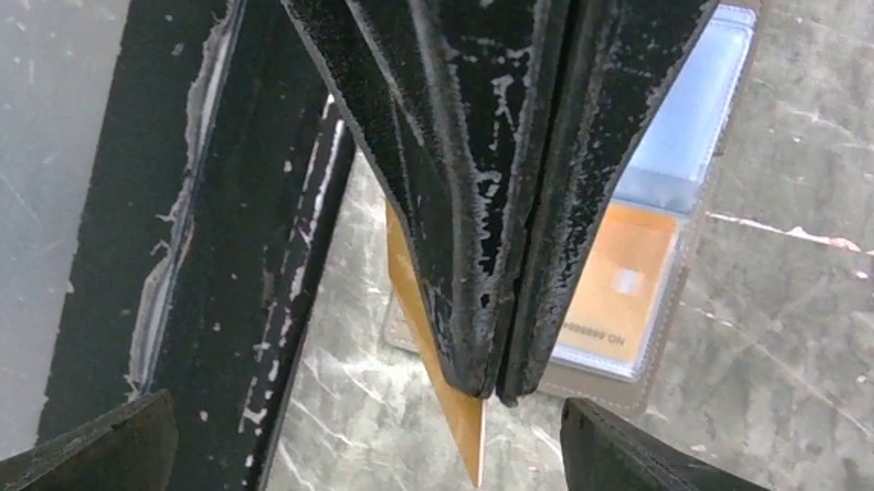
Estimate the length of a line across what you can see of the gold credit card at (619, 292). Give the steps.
Actual span ~ 5.6 cm
Edge pixels: (597, 357), (650, 209)
Span in pixels = sqrt((650 - 597)**2 + (357 - 209)**2) = 157 px
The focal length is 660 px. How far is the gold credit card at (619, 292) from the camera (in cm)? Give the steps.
Distance = focal length * actual span / span in pixels = 660 * 5.6 / 157 = 23.5 cm
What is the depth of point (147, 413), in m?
0.134
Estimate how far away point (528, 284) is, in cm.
8.5
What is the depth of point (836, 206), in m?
0.229
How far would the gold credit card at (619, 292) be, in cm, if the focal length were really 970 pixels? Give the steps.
Distance = focal length * actual span / span in pixels = 970 * 5.6 / 157 = 34.6 cm
